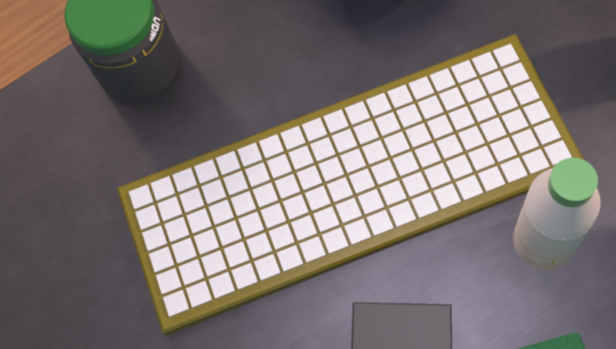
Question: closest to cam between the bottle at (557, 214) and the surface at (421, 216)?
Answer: The bottle at (557, 214)

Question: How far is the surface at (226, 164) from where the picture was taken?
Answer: ~75.2 centimetres

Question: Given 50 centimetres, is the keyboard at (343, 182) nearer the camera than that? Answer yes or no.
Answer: No

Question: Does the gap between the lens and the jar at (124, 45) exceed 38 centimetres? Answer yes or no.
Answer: Yes

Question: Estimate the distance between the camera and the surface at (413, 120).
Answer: ~75.1 centimetres

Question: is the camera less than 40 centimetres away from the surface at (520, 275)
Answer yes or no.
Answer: No

